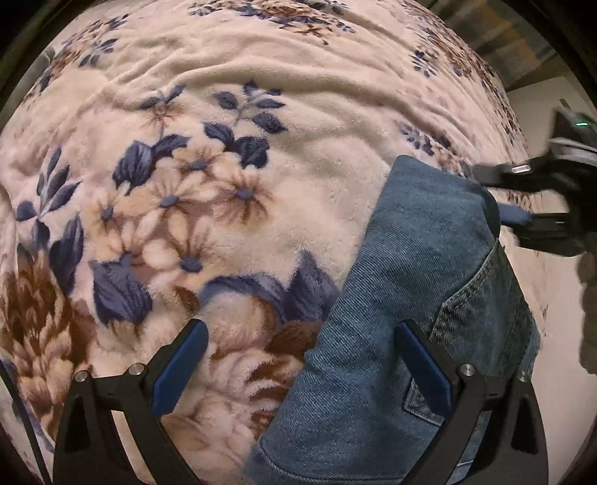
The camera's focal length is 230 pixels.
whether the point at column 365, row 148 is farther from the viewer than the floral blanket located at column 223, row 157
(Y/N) Y
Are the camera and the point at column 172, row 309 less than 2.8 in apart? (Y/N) N
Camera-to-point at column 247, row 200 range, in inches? 5.3
